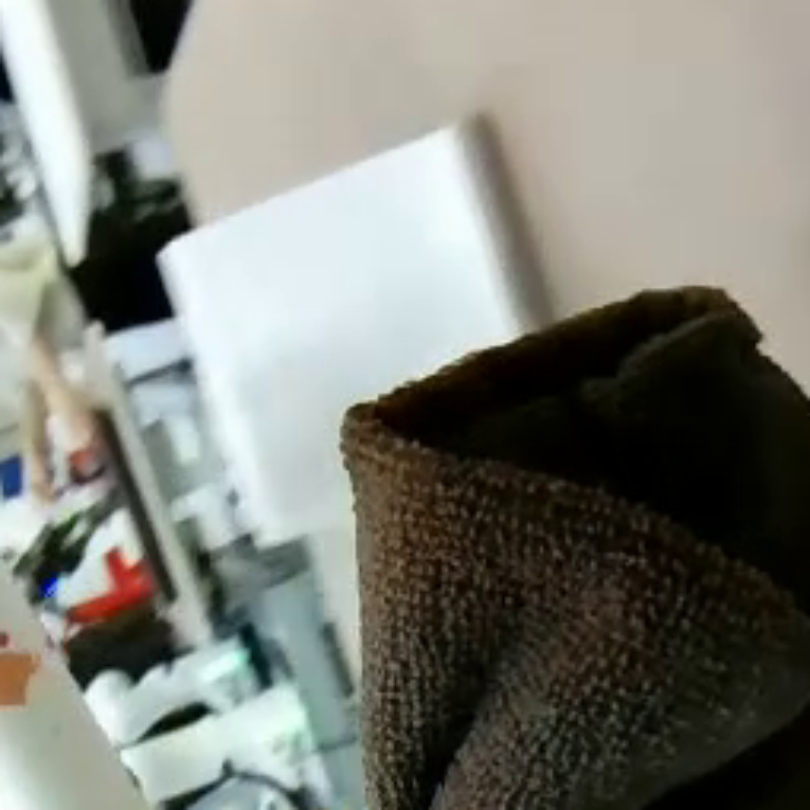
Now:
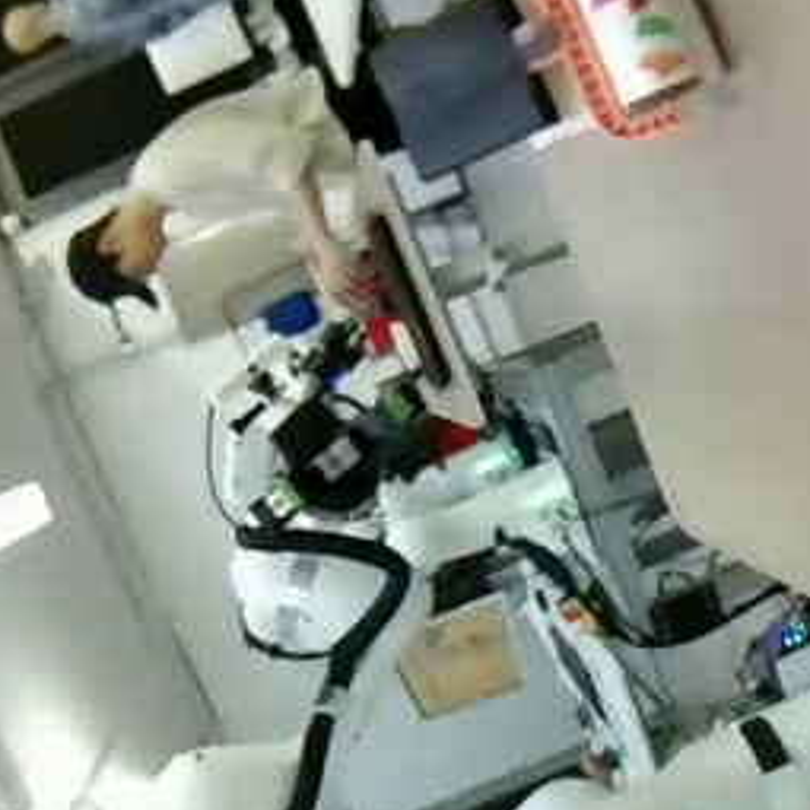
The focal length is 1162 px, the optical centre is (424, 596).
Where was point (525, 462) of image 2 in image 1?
[258, 682]
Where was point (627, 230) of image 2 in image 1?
hidden
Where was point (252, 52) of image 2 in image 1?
[0, 194]
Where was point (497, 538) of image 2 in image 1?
[224, 771]
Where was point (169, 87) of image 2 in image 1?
out of view
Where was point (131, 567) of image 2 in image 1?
out of view
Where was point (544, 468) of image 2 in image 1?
[278, 694]
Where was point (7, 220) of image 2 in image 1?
out of view
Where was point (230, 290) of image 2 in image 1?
out of view
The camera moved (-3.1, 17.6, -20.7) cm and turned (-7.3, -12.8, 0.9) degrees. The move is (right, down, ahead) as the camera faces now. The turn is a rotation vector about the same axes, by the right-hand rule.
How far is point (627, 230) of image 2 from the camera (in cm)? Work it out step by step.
Match in image 1: hidden, so can't triangulate
Depth ≈ 82.1 cm
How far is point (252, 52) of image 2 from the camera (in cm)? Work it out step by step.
Match in image 1: (0, 194)
Lens distortion: too large to triangulate
Depth ≈ 469.4 cm
